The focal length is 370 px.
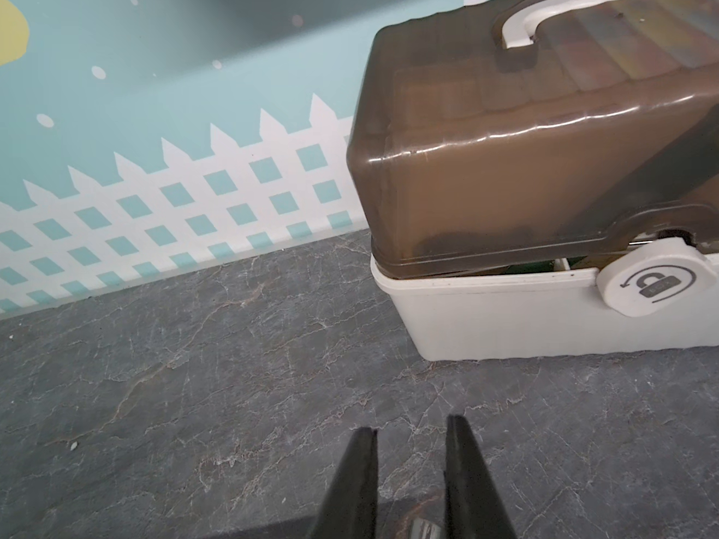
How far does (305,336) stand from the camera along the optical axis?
16.08 inches

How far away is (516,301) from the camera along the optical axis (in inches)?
9.06

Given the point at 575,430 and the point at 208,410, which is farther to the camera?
the point at 208,410

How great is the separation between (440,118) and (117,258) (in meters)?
0.55

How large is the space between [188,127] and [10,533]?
1.283ft

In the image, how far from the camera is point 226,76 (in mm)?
385

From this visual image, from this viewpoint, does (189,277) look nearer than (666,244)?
No

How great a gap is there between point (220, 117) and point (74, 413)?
340mm

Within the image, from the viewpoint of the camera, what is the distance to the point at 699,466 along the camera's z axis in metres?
0.23

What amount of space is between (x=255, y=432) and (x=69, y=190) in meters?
0.37

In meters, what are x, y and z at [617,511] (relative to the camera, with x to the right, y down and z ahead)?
(0.175, 0.153, 0.237)

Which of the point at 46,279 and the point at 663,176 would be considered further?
the point at 46,279

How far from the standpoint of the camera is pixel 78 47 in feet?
1.21

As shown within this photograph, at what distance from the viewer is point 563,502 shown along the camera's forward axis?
25.1 cm

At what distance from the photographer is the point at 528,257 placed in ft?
0.67

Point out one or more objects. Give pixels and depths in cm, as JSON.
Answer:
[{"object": "brown lid", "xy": [624, 157], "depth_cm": 15.7}]

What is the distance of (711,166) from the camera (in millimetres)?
153

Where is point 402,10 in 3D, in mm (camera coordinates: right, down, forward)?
(42, -232, 335)
